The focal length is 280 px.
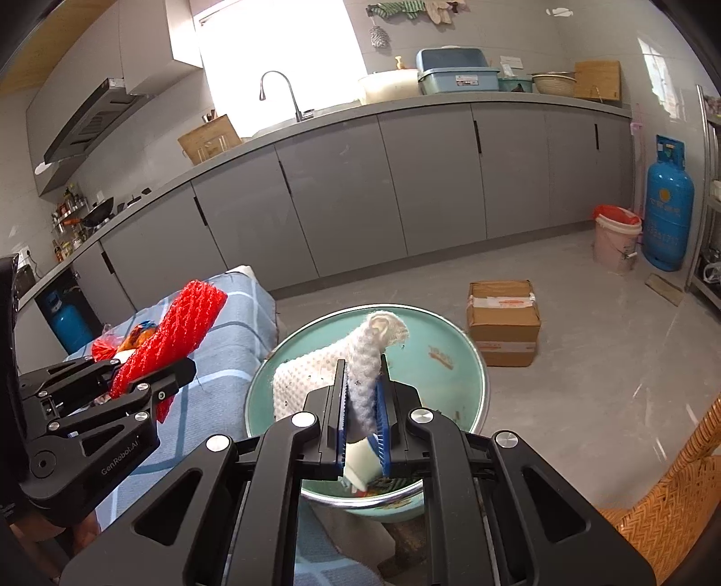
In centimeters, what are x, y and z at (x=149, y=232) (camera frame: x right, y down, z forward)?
(-107.4, -32.6, 112.1)

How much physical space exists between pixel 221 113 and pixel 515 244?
1.857 m

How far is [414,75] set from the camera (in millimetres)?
857

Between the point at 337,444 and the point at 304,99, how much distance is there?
1.736 metres

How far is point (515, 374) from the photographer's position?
70.4cm

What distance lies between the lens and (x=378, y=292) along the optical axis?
1.245m

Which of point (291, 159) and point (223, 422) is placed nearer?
point (223, 422)

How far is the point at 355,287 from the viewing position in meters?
1.322

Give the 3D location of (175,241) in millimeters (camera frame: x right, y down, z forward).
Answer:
(-907, -272, 1162)

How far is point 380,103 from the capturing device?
2.916 ft

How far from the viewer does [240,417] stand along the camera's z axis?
227mm

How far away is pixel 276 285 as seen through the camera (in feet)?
4.363

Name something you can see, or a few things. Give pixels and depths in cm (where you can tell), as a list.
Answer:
- wicker chair (663, 501)
- round teal basin (455, 352): 25.7 cm
- blue gas cylinder (667, 203)
- pink bucket (615, 237)
- white foam net sleeve (361, 370)
- cardboard box (503, 320): 67.4 cm

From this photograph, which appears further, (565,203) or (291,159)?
(565,203)

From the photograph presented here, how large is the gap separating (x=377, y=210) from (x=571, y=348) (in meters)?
0.926

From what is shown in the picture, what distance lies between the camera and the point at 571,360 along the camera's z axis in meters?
0.662

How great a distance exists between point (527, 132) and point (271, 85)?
1377mm

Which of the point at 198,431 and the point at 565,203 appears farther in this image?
the point at 565,203
